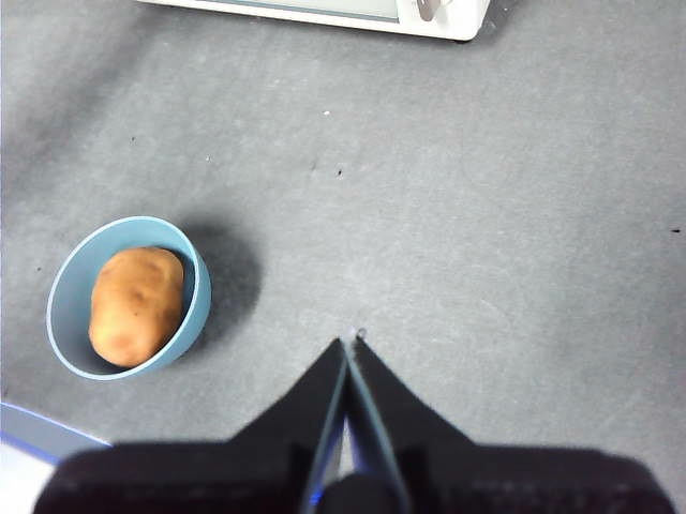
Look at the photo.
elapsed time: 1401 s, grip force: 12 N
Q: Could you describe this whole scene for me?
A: A camera looks down on a plain, flat surface, with a round container on the left holding a lumpy brownish-orange item. Dark gripper fingers reach in from the bottom edge. Part of a pale object shows at the top, and another pale object with a blue edge peeks in at the lower left.
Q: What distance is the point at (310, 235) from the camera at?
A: Around 39.0 centimeters
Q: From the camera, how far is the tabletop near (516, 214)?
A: Around 35.8 centimeters
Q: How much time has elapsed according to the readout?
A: The elapsed time is 1401 s.
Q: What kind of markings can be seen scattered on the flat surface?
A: Small dark specks
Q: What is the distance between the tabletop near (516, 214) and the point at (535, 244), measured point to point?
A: Around 2.7 centimeters
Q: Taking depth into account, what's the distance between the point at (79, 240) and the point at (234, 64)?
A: Around 21.9 centimeters
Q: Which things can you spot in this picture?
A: Blue bowl, potato-like item, dark gripper, white-framed object, pale object at lower left
